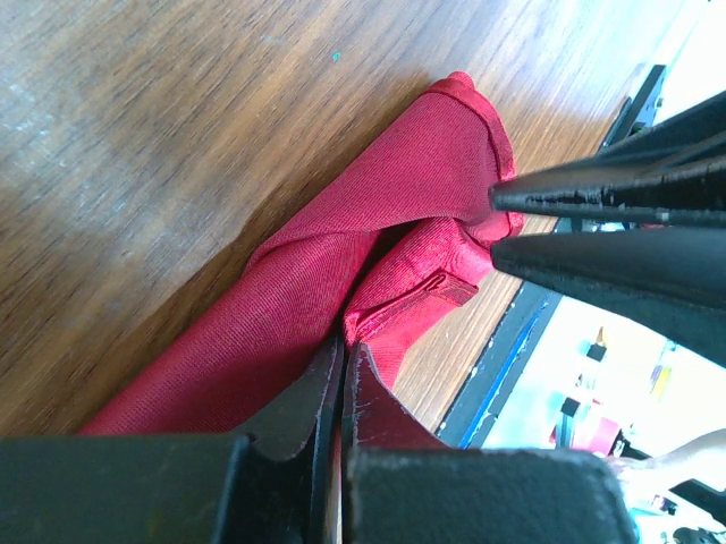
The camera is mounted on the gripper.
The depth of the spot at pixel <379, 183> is 4.7 inches.
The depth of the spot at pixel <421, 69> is 5.6 inches.
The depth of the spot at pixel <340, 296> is 5.0 inches.
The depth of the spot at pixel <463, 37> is 6.1 inches.
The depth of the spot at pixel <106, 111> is 3.0 inches.
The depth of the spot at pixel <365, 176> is 4.7 inches.
